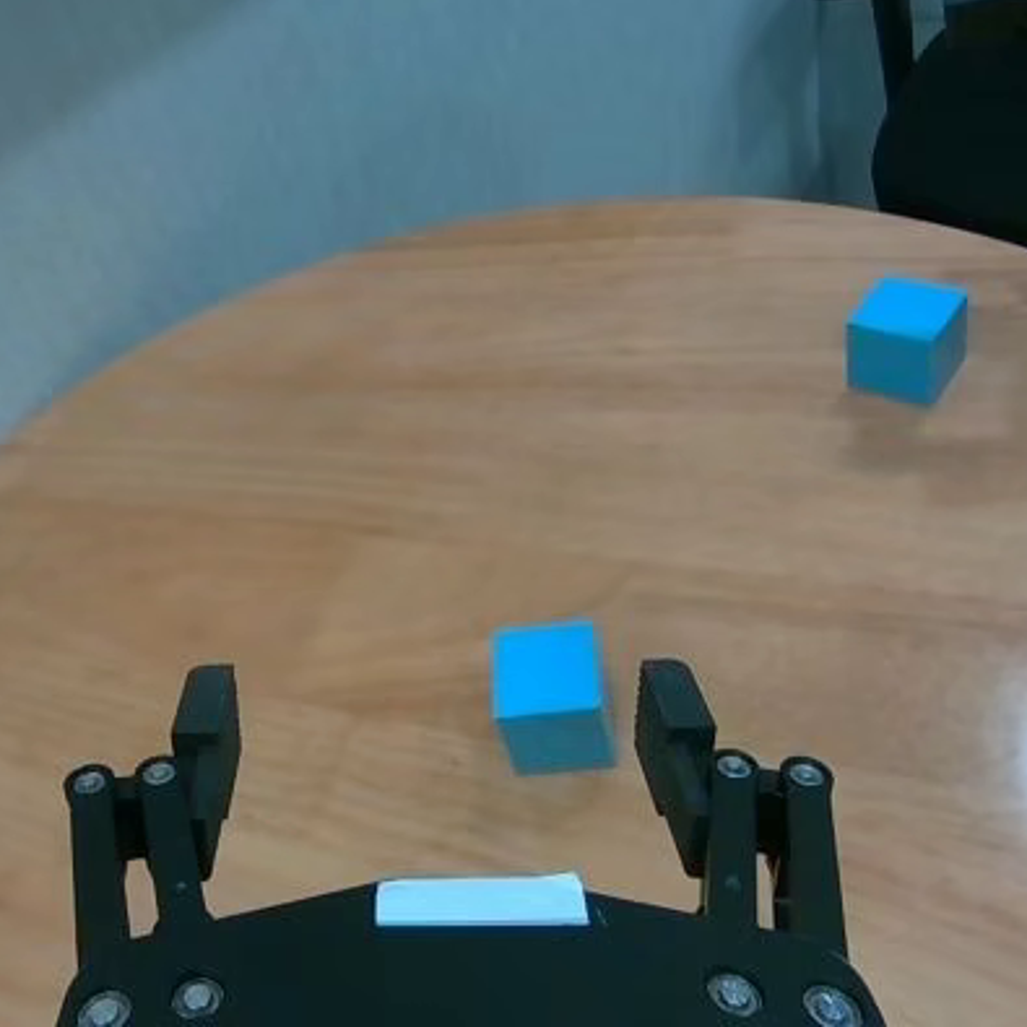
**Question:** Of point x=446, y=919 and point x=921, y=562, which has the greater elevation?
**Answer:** It's point x=446, y=919.

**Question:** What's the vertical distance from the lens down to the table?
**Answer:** The camera is at 27.4 cm.

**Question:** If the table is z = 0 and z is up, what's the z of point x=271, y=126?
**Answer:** Its height is 4.2 cm.

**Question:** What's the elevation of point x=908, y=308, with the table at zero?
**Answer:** Its height is 3.1 cm.

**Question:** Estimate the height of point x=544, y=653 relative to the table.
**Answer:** It's 3.0 cm up.

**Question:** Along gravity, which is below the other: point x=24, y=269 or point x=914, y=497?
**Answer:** It's point x=914, y=497.

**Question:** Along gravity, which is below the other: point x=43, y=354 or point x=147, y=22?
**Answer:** Point x=43, y=354 is lower.

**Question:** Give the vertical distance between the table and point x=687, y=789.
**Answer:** It's 13.3 cm up.

